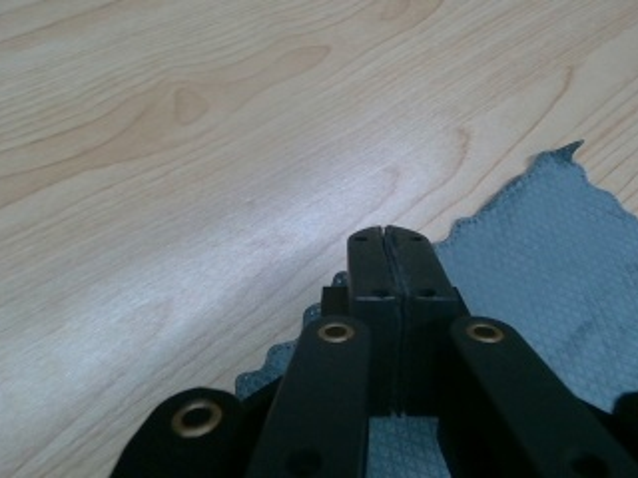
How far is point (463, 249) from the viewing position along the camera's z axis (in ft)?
0.41

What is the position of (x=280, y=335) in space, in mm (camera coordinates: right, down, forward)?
(-11, 27, 121)

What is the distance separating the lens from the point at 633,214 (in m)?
0.15

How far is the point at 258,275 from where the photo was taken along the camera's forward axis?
0.418 feet

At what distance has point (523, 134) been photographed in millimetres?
158

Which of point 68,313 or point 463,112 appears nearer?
point 68,313

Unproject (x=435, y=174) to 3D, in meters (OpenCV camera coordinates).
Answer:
(0.040, -0.022, 0.148)

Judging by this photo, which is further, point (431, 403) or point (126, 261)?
point (126, 261)

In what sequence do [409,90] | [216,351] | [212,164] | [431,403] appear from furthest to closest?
[409,90]
[212,164]
[216,351]
[431,403]

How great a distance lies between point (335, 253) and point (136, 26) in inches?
4.44

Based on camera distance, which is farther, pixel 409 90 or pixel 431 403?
pixel 409 90

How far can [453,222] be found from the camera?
0.14m

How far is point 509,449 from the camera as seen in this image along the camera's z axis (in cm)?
5.2

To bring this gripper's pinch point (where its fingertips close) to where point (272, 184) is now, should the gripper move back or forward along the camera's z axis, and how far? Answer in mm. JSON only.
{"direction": "forward", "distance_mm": 28}

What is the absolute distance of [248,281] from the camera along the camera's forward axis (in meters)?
0.13

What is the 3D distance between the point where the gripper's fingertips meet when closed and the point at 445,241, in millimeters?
25

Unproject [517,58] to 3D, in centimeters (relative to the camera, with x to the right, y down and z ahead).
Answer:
(8.2, -7.5, 17.4)

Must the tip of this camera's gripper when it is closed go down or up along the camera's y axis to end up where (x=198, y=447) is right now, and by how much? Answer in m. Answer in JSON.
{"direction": "down", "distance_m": 0.020}

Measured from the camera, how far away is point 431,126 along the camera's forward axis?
155 mm

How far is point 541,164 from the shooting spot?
6.01 inches

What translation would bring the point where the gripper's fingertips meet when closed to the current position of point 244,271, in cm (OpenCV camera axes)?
(-3.8, 0.3, 1.6)

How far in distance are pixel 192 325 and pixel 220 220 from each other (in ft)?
0.11

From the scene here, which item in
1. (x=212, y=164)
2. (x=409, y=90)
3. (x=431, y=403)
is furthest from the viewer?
(x=409, y=90)

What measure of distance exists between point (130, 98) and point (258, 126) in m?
0.04

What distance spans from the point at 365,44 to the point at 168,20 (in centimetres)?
7.5

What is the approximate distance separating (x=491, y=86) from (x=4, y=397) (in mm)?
185
